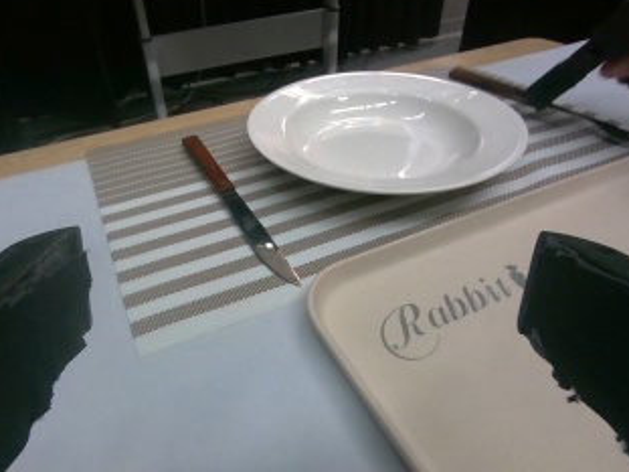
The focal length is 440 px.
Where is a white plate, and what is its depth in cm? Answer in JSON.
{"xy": [393, 132], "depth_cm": 39.1}
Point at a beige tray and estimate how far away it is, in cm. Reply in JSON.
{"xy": [460, 391], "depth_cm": 20.0}
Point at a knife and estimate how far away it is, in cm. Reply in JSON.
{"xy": [257, 238], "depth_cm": 29.4}
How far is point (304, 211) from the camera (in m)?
0.32
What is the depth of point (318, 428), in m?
0.19
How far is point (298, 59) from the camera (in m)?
2.30
